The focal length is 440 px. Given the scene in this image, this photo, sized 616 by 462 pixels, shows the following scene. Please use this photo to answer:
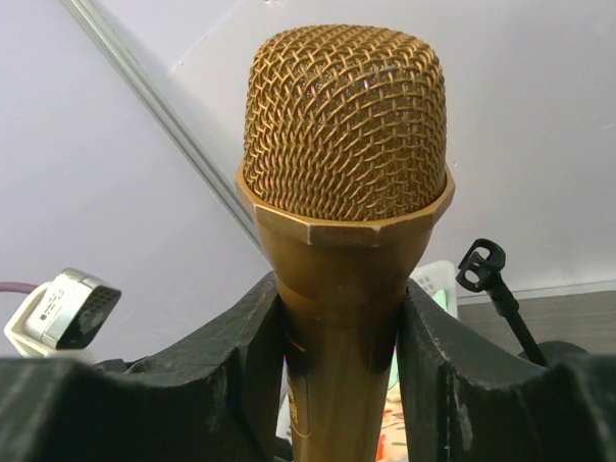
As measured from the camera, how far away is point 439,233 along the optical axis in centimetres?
71.4

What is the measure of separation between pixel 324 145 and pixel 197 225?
84.0 centimetres

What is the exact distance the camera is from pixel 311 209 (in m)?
0.092

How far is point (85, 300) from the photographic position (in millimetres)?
273

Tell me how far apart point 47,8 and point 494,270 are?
33.34 inches

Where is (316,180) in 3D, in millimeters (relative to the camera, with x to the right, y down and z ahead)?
(2, -10, 89)

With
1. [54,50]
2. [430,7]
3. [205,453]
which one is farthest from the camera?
[54,50]

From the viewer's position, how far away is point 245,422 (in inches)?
3.23

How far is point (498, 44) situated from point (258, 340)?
51.9 cm

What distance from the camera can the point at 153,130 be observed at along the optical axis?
2.883ft

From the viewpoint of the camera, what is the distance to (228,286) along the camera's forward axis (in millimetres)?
916

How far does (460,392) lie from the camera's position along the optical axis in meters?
0.058

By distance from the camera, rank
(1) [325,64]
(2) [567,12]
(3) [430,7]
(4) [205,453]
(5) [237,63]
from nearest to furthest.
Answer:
(4) [205,453]
(1) [325,64]
(2) [567,12]
(3) [430,7]
(5) [237,63]

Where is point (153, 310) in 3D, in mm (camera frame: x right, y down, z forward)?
(-273, 142, 813)

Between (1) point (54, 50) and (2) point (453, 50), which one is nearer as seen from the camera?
(2) point (453, 50)

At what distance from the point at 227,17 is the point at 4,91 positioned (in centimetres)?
37.1

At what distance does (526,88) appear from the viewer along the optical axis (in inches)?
19.79

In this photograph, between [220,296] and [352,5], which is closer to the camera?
[352,5]

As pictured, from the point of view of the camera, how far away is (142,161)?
85.3cm

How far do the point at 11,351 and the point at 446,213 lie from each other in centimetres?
67.5

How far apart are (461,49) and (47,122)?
2.166 ft

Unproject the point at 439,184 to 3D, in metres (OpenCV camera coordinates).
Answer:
(0.029, -0.010, 0.095)

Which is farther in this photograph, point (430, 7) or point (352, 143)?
point (430, 7)
